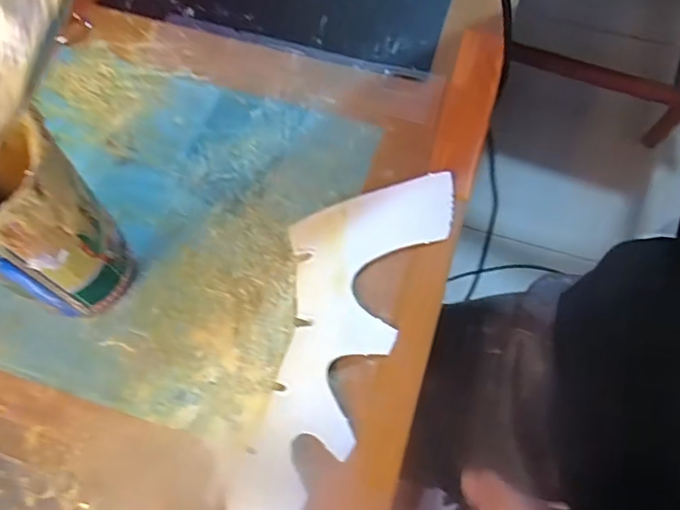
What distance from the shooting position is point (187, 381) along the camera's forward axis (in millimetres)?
301

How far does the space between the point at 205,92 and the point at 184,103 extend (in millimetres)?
16

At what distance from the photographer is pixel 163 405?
29.5 centimetres

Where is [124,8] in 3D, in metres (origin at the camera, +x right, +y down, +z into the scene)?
(-0.162, -0.184, 0.406)

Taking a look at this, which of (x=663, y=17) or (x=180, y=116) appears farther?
(x=663, y=17)

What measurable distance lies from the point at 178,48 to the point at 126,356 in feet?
0.727

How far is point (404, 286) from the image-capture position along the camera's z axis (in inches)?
12.93

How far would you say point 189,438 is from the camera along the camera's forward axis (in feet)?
0.946

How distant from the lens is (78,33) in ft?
1.285

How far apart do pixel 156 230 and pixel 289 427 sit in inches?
5.73

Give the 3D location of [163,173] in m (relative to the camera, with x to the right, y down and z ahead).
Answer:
(-0.114, -0.052, 0.349)

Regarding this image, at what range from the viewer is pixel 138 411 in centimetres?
29.4

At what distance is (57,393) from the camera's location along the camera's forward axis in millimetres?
296

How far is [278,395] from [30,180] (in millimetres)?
161

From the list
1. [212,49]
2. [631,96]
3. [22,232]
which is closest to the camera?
[22,232]

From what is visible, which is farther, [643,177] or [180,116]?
[643,177]

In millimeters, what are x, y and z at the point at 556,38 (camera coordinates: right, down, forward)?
(530, -533, 1417)

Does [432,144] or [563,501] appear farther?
[563,501]

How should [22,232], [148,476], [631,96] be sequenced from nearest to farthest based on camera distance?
1. [22,232]
2. [148,476]
3. [631,96]

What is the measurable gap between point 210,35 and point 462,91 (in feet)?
0.602

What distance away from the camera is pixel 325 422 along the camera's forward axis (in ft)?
0.941

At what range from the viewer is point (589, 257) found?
1184 mm

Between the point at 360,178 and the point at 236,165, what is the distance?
0.263 ft
